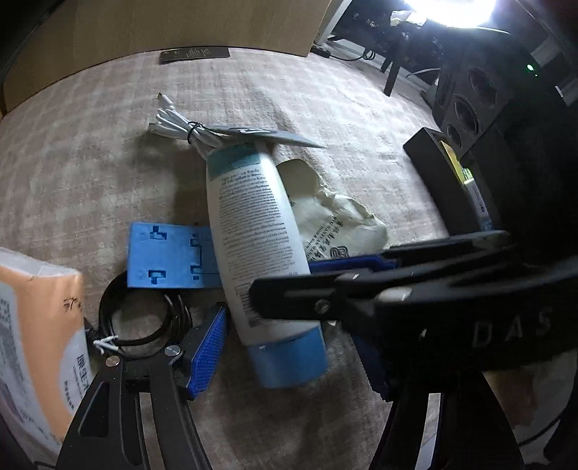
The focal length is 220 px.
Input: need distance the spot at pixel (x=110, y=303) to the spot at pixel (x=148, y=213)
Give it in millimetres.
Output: 67 mm.
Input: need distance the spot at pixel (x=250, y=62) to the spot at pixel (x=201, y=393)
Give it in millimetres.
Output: 369 mm.
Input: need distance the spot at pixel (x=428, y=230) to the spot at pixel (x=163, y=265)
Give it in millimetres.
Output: 270 mm.
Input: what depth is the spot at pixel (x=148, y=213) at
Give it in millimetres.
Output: 132 mm.
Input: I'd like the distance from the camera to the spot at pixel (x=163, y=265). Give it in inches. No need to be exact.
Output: 4 in.
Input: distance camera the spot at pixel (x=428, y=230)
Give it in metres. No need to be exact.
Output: 0.23 m.
